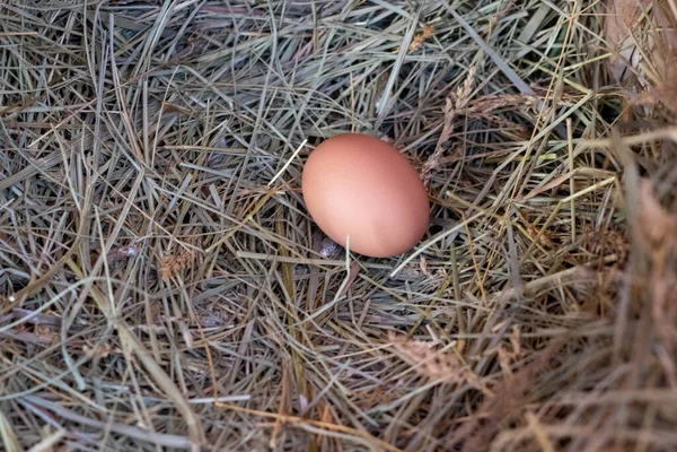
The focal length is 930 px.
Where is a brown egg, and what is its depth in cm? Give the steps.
Position in the image: (366, 196)
Opposite edges: (314, 150), (419, 241)
Span in the image = √((419 - 314)² + (241 - 150)²) = 139 px
Real span ≈ 5.4 cm
Distance from the camera = focal length × real span / span in the image = 930 × 5.4 / 139 = 36.1 cm
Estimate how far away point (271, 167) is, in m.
0.401
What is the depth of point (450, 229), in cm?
37.8
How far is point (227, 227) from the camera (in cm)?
38.1
